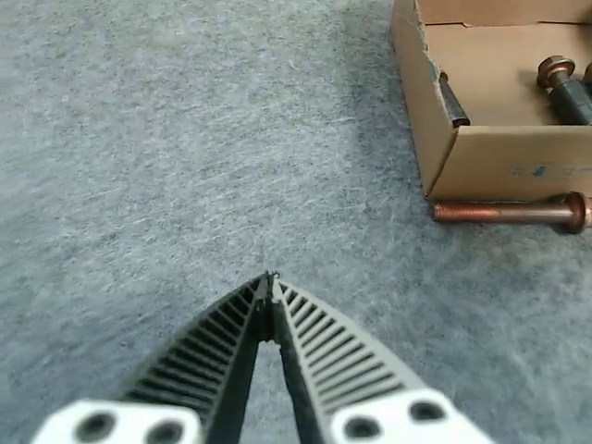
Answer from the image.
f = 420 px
how far away is point x=114, y=206 from the camera in this shot
A. 22.0 cm
B. 12.6 cm
A. 22.0 cm
Depth of point x=470, y=29 from the viewer?
A. 53.1 cm
B. 28.6 cm
C. 15.4 cm
D. 8.3 cm
B. 28.6 cm
In terms of depth, which comes first from the camera: point x=320, y=407 or point x=183, y=150?
A. point x=320, y=407
B. point x=183, y=150
A. point x=320, y=407
Estimate the distance that separates point x=114, y=206 and point x=183, y=150.
A. 2.6 cm
B. 4.9 cm
C. 9.5 cm
D. 1.3 cm
B. 4.9 cm
Along the viewing direction, how far away is point x=512, y=153?
A. 10.9 cm
B. 18.2 cm
B. 18.2 cm
What is the Euclidean distance between point x=151, y=96 and point x=339, y=160?
A. 6.9 cm
B. 3.8 cm
C. 12.7 cm
C. 12.7 cm
Less than 50 cm from the camera: is that where point x=151, y=96 is?
A. Yes
B. No
A. Yes
